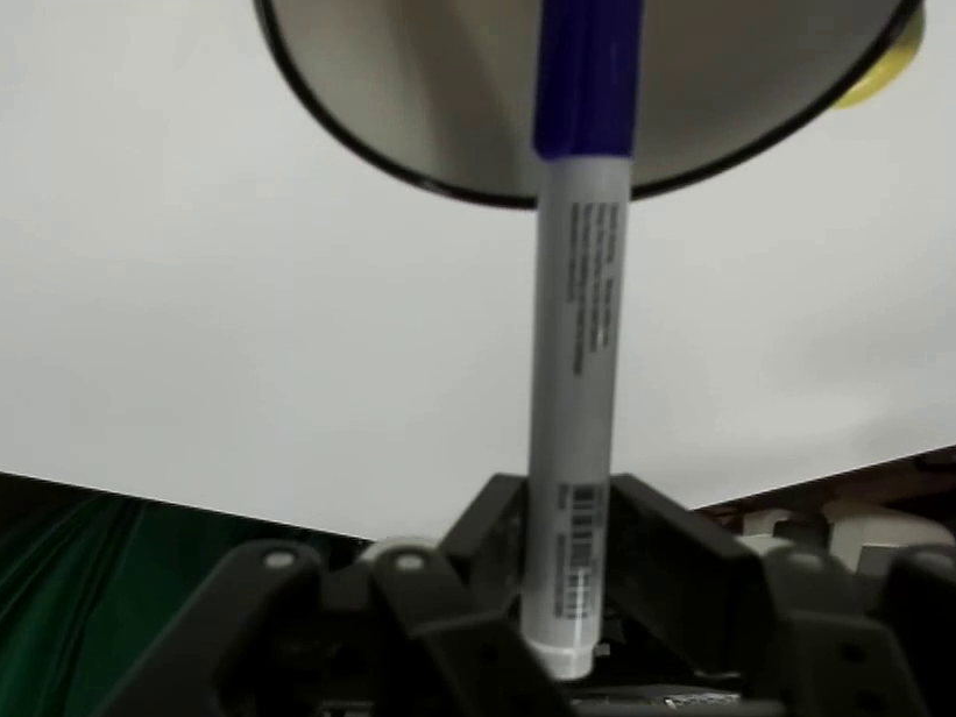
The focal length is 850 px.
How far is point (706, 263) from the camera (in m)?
0.341
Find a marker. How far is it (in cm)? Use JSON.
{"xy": [573, 71], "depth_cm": 13.1}
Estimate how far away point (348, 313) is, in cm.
39.0
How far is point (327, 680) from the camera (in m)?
0.102
